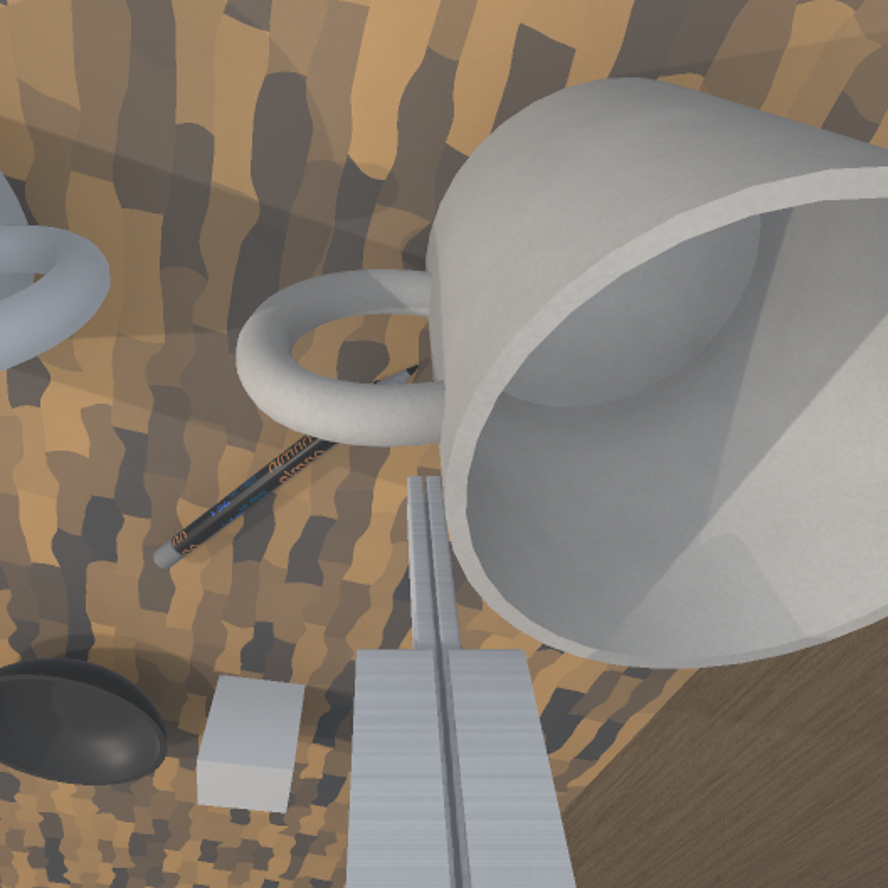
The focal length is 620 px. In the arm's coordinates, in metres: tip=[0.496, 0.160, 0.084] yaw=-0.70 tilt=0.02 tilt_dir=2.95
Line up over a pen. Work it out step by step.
Pen: pixel (253, 490)
Where the gripper would land: (420, 428)
Error right in the picture ≈ -0.052 m
Error up in the picture ≈ -0.019 m
Picture right, in the arm's axes = (cos(yaw), sin(yaw)) = (cos(-0.70), sin(-0.70)) = (0.765, -0.644)
Picture up, in the arm's axes = (-sin(yaw), cos(yaw)) = (0.644, 0.765)
Move = error right · picture right + error up · picture up = -0.052 · (0.765, -0.644) + (-0.019) · (0.644, 0.765) = (-0.052, 0.019) m
New position = tip + move = (0.496, 0.160) + (-0.052, 0.019) = (0.444, 0.179) m
Length of the move = √((-0.052)² + 0.019²) = 0.055 m
Lined up already (within 0.02 m)? 0.055 ≥ 0.02, so no
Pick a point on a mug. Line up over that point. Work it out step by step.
Mug: pixel (687, 389)
Where the gripper would land: (420, 428)
Error right in the picture ≈ 0.069 m
Error up in the picture ≈ 0.021 m
Picture right, in the arm's axes = (cos(yaw), sin(yaw)) = (cos(-0.70), sin(-0.70)) = (0.765, -0.644)
Picture up, in the arm's axes = (-sin(yaw), cos(yaw)) = (0.644, 0.765)
Move = error right · picture right + error up · picture up = 0.069 · (0.765, -0.644) + 0.021 · (0.644, 0.765) = (0.066, -0.028) m
New position = tip + move = (0.496, 0.160) + (0.066, -0.028) = (0.562, 0.132) m
Length of the move = √(0.066² + (-0.028)²) = 0.072 m
Lined up already (within 0.02 m)? 0.072 ≥ 0.02, so no
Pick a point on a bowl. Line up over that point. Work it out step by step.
Bowl: pixel (63, 722)
Where the gripper would land: (420, 428)
Error right in the picture ≈ -0.157 m
Error up in the picture ≈ -0.158 m
Picture right, in the arm's axes = (cos(yaw), sin(yaw)) = (cos(-0.70), sin(-0.70)) = (0.765, -0.644)
Picture up, in the arm's axes = (-sin(yaw), cos(yaw)) = (0.644, 0.765)
Move = error right · picture right + error up · picture up = -0.157 · (0.765, -0.644) + (-0.158) · (0.644, 0.765) = (-0.222, -0.020) m
New position = tip + move = (0.496, 0.160) + (-0.222, -0.020) = (0.274, 0.140) m
Length of the move = √((-0.222)² + (-0.020)²) = 0.223 m
Lined up already (within 0.02 m)? 0.223 ≥ 0.02, so no
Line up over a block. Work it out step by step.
Block: pixel (249, 744)
Where the gripper would land: (420, 428)
Error right in the picture ≈ -0.064 m
Error up in the picture ≈ -0.131 m
Picture right, in the arm's axes = (cos(yaw), sin(yaw)) = (cos(-0.70), sin(-0.70)) = (0.765, -0.644)
Picture up, in the arm's axes = (-sin(yaw), cos(yaw)) = (0.644, 0.765)
Move = error right · picture right + error up · picture up = -0.064 · (0.765, -0.644) + (-0.131) · (0.644, 0.765) = (-0.133, -0.059) m
New position = tip + move = (0.496, 0.160) + (-0.133, -0.059) = (0.363, 0.101) m
Length of the move = √((-0.133)² + (-0.059)²) = 0.145 m
Lined up already (within 0.02 m)? 0.145 ≥ 0.02, so no
